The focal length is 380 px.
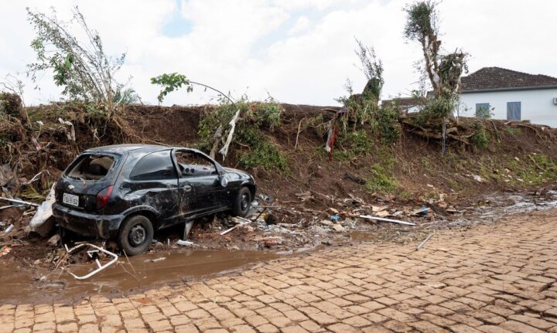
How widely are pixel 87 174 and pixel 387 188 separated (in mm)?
8189

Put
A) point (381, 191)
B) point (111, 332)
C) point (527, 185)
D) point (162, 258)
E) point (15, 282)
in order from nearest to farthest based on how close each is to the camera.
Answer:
point (111, 332) → point (15, 282) → point (162, 258) → point (381, 191) → point (527, 185)

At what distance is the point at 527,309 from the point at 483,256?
6.31 ft

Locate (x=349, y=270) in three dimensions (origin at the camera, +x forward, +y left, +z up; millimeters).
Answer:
(4906, -914, -1349)

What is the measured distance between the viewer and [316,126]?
518 inches

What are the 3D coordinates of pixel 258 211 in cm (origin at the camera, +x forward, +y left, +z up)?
(851, 44, -100)

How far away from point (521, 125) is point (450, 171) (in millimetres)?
7708

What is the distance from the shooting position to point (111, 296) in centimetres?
409

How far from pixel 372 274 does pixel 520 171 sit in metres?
13.8

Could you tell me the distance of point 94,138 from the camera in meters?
9.89

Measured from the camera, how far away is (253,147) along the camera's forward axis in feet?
37.9

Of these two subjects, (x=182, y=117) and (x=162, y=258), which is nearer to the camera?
(x=162, y=258)

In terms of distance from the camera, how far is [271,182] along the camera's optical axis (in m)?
10.5

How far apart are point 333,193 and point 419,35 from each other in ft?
51.5

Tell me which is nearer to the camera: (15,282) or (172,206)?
(15,282)

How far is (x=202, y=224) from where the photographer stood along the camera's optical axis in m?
7.19

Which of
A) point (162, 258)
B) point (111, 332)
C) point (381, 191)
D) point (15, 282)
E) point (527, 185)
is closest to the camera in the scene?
point (111, 332)

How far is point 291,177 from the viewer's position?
11.0 metres

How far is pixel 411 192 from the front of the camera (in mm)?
11305

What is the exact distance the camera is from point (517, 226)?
25.3 feet

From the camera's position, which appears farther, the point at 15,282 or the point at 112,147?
the point at 112,147

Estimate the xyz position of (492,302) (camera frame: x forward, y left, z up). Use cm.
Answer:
(380, -214, -136)

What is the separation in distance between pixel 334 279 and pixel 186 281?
5.88ft
